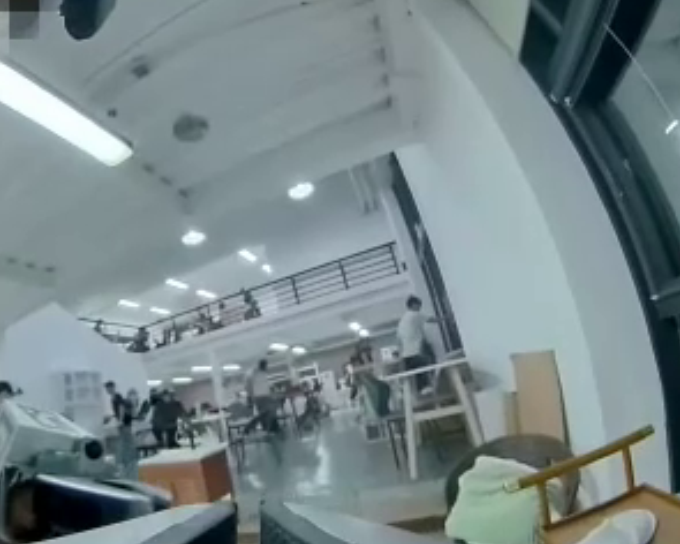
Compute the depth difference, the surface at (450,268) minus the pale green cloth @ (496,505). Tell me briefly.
7.0 ft farther.
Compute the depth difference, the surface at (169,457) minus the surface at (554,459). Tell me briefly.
2.8 ft farther.
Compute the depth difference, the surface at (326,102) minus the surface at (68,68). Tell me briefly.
3.5 ft farther.
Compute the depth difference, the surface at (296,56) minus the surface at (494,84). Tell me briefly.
2.0 ft farther.
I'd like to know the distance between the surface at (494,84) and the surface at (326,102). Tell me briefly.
Around 4.5 ft, point to point.
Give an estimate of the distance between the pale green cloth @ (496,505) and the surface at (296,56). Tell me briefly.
Around 7.9 ft, point to point.
